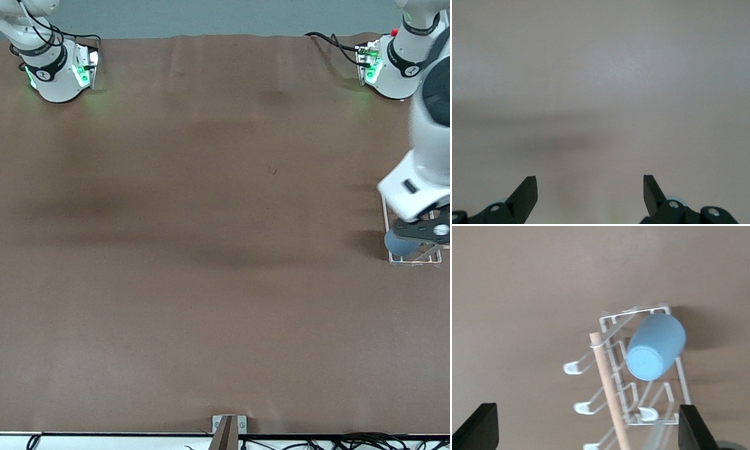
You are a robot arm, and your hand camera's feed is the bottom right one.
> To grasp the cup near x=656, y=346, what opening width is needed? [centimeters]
Around 6.9 cm across.
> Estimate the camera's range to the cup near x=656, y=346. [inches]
Its depth is about 16.0 in.
